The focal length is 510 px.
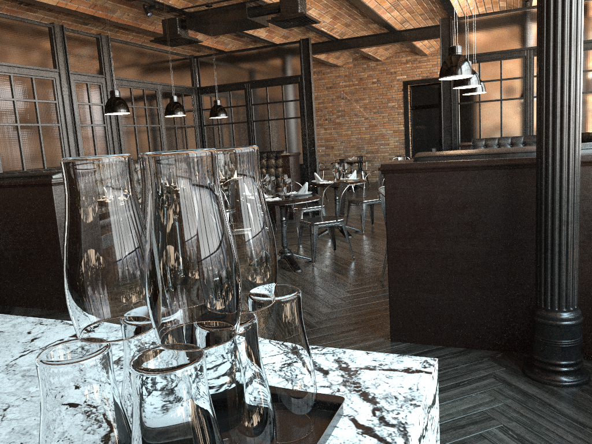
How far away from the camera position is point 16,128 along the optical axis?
6.30 meters

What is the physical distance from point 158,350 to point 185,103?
373 inches

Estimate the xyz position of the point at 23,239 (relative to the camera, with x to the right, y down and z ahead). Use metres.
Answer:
(-2.40, 0.15, 4.53)

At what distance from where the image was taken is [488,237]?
3.00m

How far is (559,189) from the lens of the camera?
2532 mm

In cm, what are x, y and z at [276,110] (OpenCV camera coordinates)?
(-35, -202, 929)

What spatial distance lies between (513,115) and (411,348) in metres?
5.84

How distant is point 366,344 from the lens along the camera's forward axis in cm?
332

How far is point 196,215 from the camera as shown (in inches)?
20.6

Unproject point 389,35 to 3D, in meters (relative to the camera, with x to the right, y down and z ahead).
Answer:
(1.97, -3.93, 10.82)

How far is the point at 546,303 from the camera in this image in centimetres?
265

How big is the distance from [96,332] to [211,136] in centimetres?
961

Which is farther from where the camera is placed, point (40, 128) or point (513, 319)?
point (40, 128)

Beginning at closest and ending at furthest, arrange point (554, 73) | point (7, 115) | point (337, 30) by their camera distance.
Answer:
point (554, 73) → point (7, 115) → point (337, 30)

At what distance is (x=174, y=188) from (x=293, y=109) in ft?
29.1

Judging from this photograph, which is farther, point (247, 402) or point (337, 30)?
point (337, 30)

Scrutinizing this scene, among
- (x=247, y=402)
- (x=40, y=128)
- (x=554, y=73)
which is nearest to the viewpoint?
(x=247, y=402)

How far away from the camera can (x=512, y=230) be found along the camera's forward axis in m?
2.94

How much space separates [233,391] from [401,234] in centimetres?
270

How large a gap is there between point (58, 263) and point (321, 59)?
10857mm

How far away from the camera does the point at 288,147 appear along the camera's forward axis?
9.32 m

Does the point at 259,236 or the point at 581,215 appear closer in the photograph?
the point at 259,236

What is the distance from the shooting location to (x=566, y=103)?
246 centimetres
